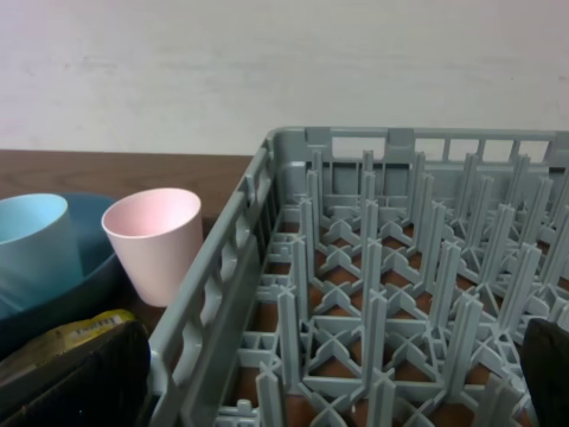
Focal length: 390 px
**Would a 20 cm advance of the TCP along its approach vector fall short of the dark-blue plate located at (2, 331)? Reply YES or NO.**
NO

**I'm aiming for the dark-blue plate: left or right from here? Tell me briefly.**
left

